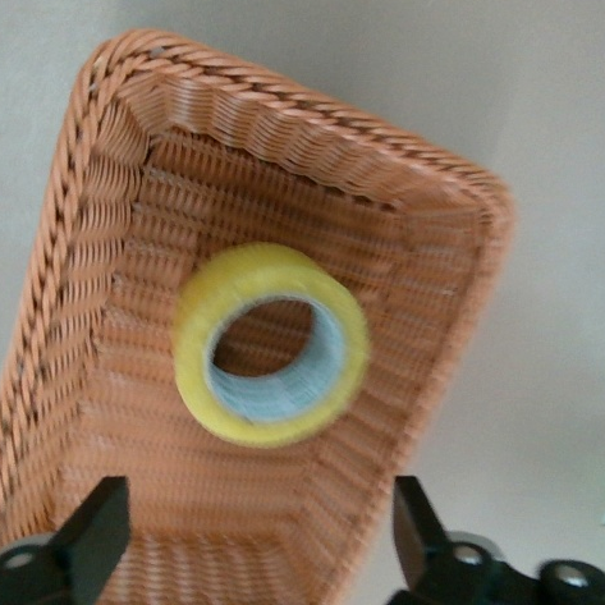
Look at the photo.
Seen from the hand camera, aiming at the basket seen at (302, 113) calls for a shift up.
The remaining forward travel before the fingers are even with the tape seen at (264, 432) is 12.4 centimeters.
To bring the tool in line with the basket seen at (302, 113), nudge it right.
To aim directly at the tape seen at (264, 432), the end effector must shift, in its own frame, down.
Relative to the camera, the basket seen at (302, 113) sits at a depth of 23.0 centimeters.
